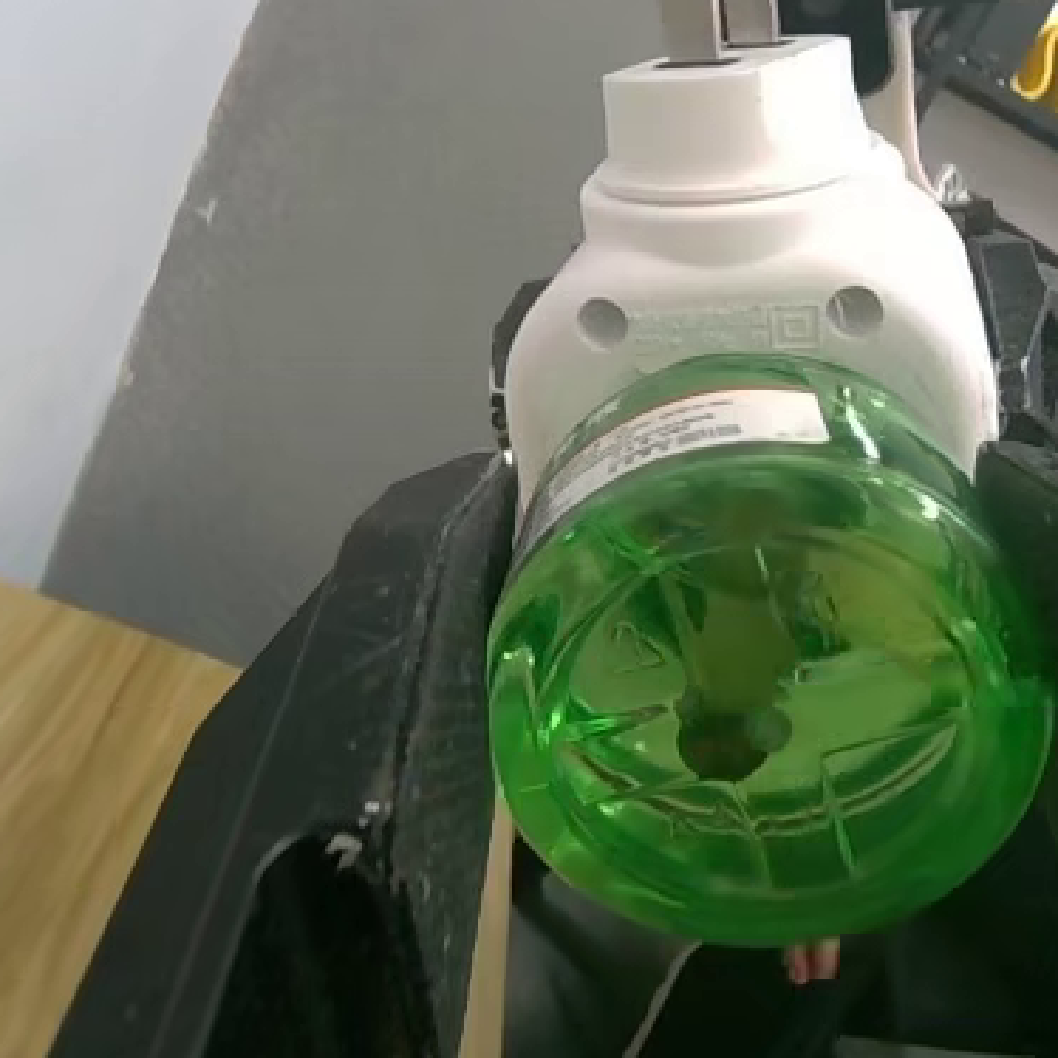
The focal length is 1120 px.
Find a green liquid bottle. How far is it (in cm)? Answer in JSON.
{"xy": [776, 702], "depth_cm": 8.6}
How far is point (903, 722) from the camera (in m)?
0.085
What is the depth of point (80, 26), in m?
0.426
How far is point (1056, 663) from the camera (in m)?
0.084
